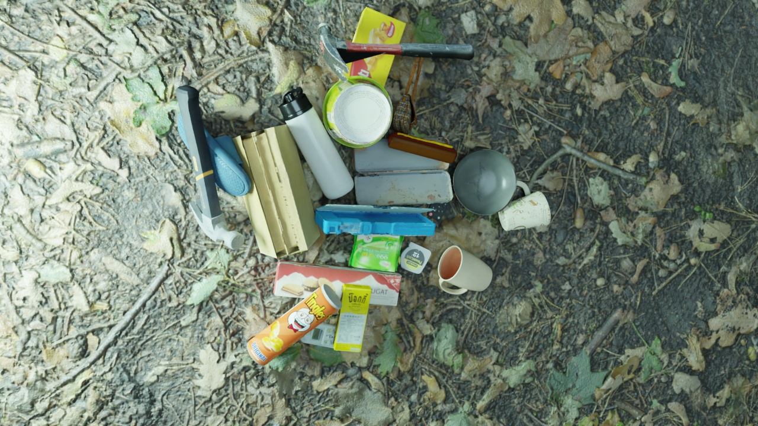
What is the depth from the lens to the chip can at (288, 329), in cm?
114.4
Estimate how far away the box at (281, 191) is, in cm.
109.4
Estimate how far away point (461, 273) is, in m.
1.193
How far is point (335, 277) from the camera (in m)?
1.165
